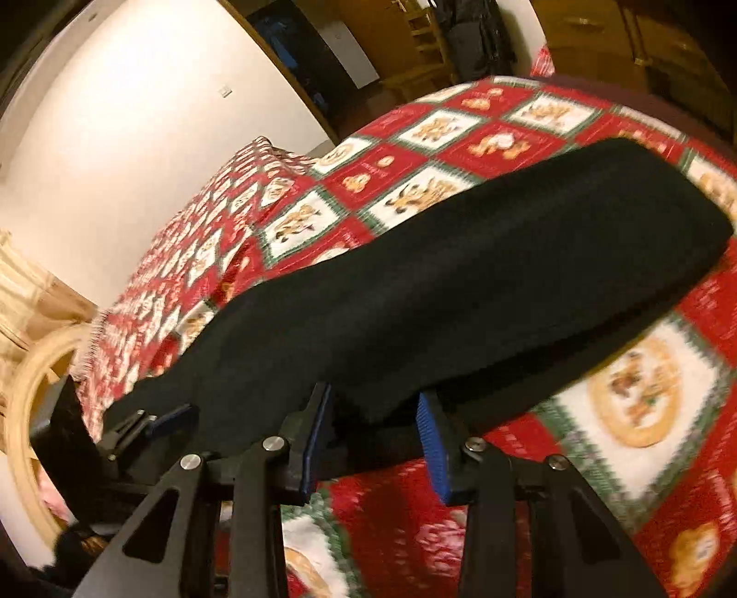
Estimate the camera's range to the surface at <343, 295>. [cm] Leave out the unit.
16.7
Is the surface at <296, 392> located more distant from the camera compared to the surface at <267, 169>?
No.
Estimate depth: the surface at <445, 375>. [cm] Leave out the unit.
11.3
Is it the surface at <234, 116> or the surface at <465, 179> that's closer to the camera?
surface at <465, 179>
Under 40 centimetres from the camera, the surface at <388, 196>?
Yes.
